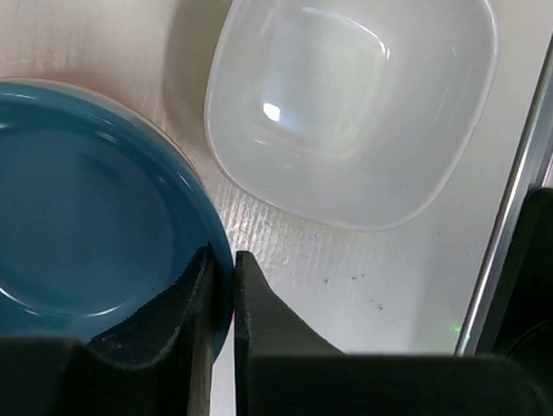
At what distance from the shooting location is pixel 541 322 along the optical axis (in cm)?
27.0

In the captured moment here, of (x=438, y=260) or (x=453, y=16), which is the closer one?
(x=453, y=16)

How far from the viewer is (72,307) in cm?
17.7

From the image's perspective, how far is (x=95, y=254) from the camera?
0.173 metres

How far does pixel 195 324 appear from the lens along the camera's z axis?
0.290ft

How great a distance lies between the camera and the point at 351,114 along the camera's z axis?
8.40 inches

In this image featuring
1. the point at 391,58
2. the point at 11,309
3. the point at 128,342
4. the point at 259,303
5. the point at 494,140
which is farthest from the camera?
the point at 494,140

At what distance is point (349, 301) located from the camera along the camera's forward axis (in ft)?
0.816

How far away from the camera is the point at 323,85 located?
207mm

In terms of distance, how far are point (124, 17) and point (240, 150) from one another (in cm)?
7.0

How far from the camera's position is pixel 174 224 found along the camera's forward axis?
0.557ft

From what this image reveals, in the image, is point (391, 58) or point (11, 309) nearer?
point (11, 309)

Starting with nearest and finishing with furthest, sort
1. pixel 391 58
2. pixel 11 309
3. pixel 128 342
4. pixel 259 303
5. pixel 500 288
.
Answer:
pixel 128 342
pixel 259 303
pixel 11 309
pixel 391 58
pixel 500 288

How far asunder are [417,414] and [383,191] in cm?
17.0

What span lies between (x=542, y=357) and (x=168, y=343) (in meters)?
0.244

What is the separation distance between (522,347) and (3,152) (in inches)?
10.55

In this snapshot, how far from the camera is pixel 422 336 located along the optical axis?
269 millimetres

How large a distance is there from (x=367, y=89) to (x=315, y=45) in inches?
1.22

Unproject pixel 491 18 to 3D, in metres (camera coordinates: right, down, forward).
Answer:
(0.078, -0.069, 0.176)

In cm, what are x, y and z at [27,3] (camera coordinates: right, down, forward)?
(-9.4, -7.7, 17.2)

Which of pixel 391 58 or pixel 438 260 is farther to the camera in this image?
pixel 438 260

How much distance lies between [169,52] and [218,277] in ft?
0.371

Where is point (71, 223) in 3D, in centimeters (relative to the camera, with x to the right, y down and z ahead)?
(-7.5, 0.6, 16.9)
